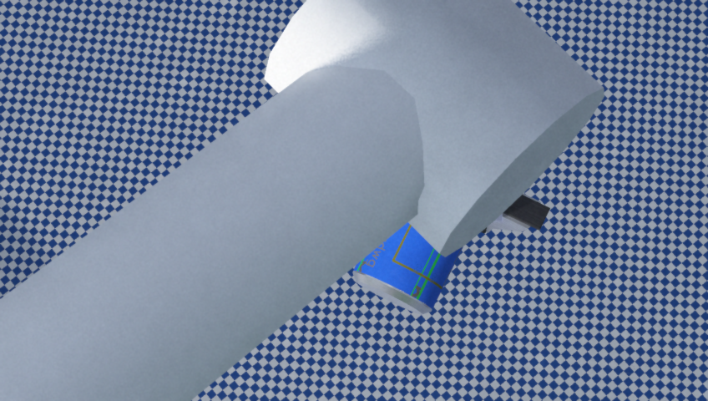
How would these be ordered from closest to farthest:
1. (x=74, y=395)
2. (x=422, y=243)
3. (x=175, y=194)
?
(x=74, y=395) → (x=175, y=194) → (x=422, y=243)

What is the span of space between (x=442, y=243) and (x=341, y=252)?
0.173ft

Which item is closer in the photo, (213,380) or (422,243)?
(213,380)

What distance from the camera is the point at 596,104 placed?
2.288ft

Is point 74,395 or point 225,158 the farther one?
point 225,158

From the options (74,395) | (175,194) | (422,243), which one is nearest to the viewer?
(74,395)

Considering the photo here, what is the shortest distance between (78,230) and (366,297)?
0.381 meters

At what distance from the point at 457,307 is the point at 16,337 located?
1.502 meters

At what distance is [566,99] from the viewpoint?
0.651 m

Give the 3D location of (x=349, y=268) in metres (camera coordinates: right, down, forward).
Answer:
(-0.002, 0.027, 0.653)

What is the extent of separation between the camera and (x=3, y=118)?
2.126m

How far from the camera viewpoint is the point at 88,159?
2111 mm

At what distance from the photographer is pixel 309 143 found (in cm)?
63.4

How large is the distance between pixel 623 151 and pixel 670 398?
12.82 inches

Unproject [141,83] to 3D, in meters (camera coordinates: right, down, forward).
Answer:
(-0.280, -0.155, 2.139)

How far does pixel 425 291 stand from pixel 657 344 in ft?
3.773

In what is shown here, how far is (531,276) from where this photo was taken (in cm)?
207.2

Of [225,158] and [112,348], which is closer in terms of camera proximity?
[112,348]

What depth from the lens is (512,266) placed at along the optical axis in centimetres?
207.5

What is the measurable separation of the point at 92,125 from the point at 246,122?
1503mm

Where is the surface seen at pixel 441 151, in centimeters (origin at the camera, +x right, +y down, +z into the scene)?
(3.5, -2.0, 64.8)

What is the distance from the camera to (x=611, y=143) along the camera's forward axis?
212.0 cm

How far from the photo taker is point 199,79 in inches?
84.29
